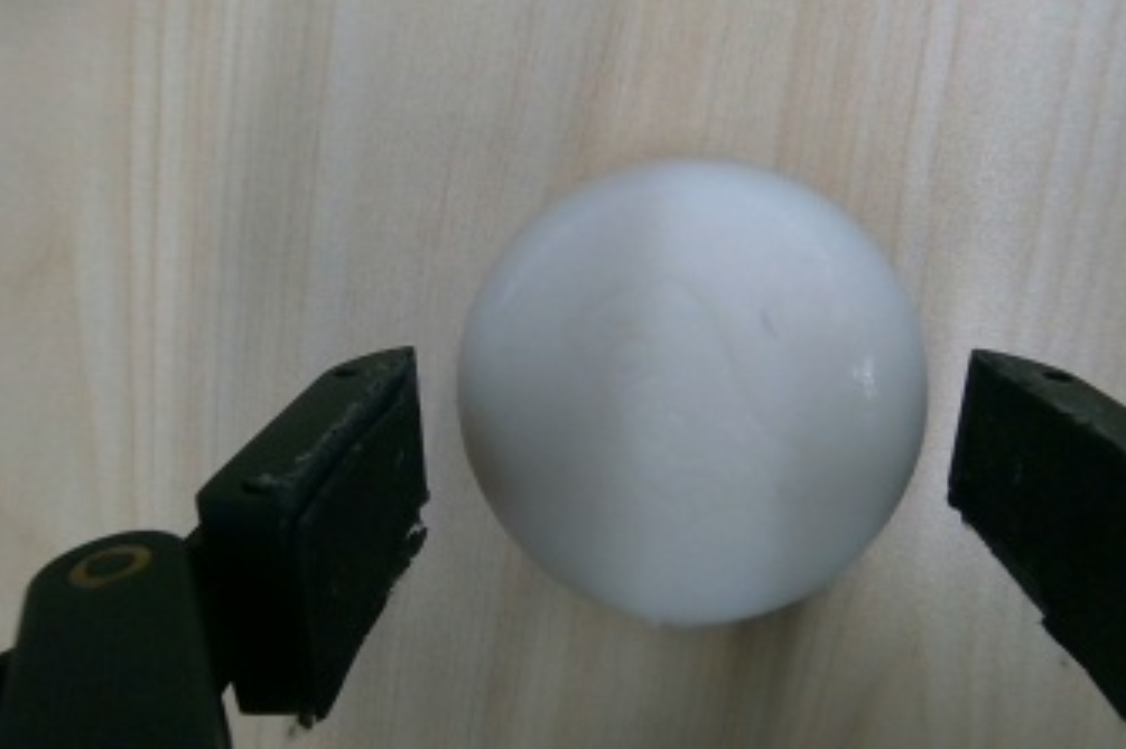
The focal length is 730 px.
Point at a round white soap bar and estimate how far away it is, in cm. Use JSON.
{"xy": [690, 371], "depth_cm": 9.6}
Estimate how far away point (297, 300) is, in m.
0.137
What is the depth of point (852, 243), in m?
0.096
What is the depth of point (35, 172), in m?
0.139
